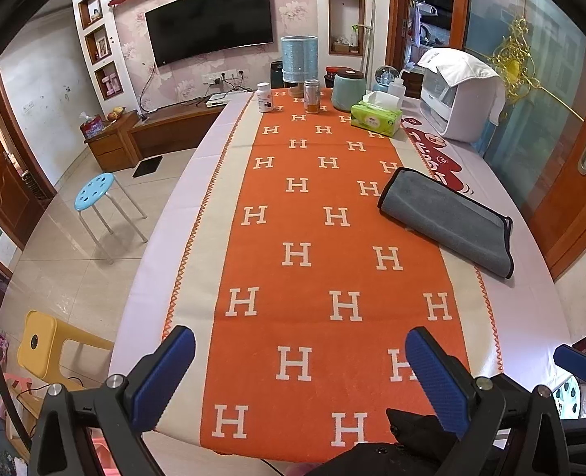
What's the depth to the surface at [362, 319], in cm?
I'd estimate 32.5cm.
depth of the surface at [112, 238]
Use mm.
Roughly 1476mm from the viewpoint.
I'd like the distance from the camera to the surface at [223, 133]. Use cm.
The surface at [223, 133] sits about 69.0cm away.
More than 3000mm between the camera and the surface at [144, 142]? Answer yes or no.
No
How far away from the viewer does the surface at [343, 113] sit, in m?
Depth: 0.743m.
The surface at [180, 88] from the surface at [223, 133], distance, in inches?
About 75.3in.
